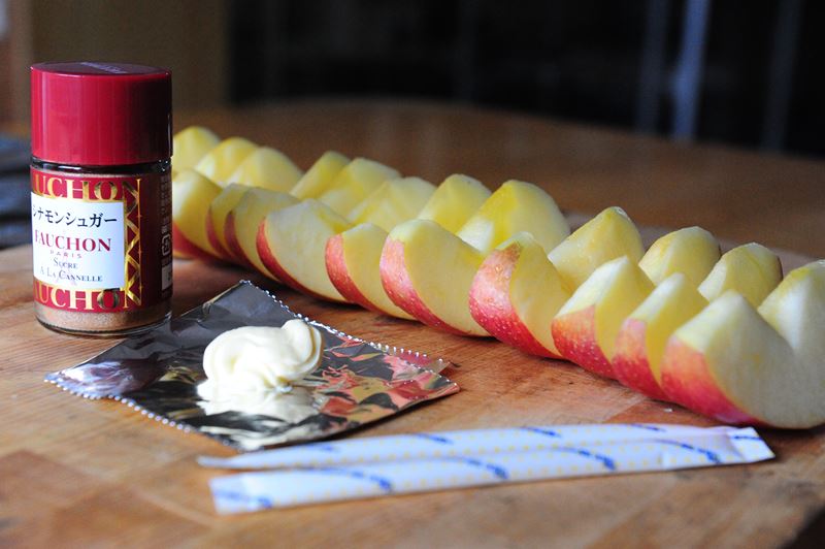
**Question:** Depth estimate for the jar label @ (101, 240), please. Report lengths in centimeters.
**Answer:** Approximately 48.5 cm

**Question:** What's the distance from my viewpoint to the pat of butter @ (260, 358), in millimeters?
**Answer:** Approximately 457 mm

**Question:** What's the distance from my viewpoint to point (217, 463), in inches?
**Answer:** Approximately 16.2 in

